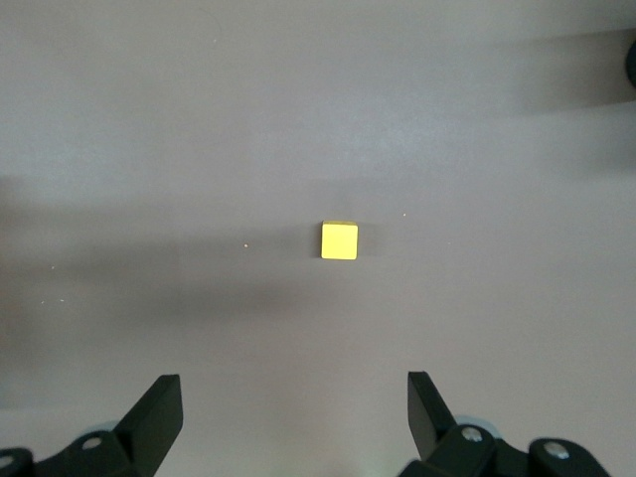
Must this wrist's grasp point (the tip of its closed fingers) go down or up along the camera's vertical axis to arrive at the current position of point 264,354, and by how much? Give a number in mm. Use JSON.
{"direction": "down", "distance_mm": 127}

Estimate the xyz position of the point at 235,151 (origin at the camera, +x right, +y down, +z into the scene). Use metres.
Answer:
(-0.128, -0.133, 0.576)

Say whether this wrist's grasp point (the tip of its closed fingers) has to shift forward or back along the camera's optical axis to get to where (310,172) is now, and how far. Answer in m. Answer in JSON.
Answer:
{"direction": "forward", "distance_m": 0.414}

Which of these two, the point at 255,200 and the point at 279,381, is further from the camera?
the point at 279,381

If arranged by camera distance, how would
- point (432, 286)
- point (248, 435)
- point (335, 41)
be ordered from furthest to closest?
point (248, 435), point (432, 286), point (335, 41)

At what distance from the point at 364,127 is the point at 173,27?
311 millimetres

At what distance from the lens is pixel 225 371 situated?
0.634 meters

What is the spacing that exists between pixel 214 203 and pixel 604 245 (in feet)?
1.972

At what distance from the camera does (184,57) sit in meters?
0.555

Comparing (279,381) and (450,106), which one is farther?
(279,381)

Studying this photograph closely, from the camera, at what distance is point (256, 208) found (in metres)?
0.589

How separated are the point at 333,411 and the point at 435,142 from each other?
1.516 ft

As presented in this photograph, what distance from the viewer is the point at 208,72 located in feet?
1.830

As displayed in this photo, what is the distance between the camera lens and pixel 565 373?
2.027 feet

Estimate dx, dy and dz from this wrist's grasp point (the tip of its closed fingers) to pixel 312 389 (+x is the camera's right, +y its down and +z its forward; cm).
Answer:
(-0.2, 18.7, 47.1)

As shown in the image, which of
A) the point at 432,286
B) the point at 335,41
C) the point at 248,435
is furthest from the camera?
the point at 248,435

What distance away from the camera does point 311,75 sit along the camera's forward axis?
1.819ft

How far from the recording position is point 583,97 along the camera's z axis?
0.548 metres

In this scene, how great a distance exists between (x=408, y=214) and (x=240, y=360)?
1.175 feet

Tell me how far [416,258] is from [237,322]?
0.303 m

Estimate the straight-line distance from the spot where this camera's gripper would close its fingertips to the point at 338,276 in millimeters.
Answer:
440

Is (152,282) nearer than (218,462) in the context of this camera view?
Yes

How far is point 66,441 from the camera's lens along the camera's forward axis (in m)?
0.665

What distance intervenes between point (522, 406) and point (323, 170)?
50.5cm

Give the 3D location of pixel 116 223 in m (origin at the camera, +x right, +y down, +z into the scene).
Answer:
(-0.319, -0.027, 0.598)

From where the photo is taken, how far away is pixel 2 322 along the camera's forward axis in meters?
0.631

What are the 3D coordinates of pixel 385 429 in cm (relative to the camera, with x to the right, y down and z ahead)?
(10.9, 31.9, 64.4)
